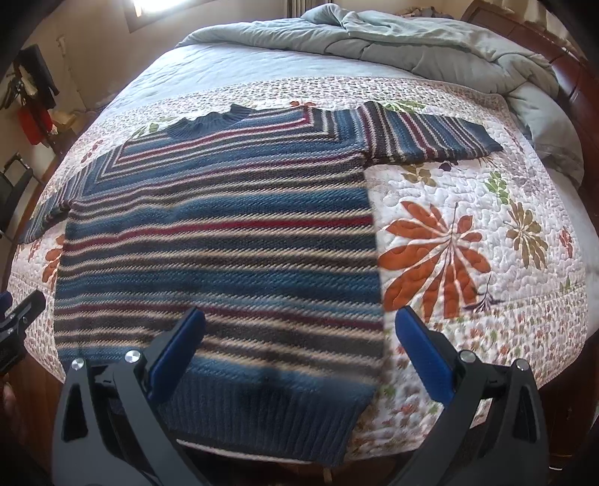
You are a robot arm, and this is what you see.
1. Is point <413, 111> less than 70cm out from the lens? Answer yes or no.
yes
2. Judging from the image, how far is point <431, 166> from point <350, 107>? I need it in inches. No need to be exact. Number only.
9
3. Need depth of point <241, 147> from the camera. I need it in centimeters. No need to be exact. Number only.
33
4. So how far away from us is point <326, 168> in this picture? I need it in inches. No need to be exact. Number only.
12
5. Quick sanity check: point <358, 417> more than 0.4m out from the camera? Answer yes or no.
no
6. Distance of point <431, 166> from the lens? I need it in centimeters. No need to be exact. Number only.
32
